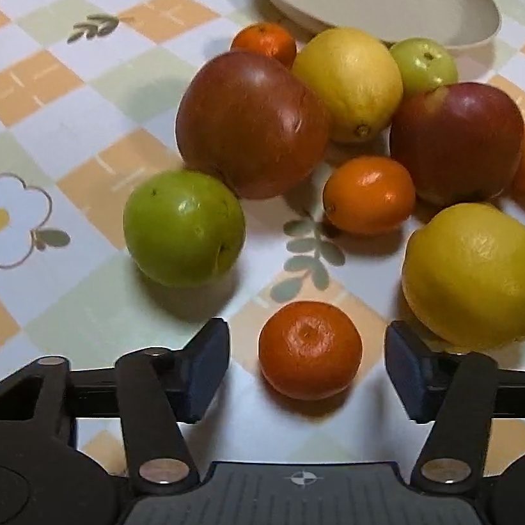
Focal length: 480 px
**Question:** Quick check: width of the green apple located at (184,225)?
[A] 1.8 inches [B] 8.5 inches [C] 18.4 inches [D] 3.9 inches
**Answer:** A

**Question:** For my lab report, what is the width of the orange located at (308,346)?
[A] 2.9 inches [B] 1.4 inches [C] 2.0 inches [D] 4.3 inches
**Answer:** B

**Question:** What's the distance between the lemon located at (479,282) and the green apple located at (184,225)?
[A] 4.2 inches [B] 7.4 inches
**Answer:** A

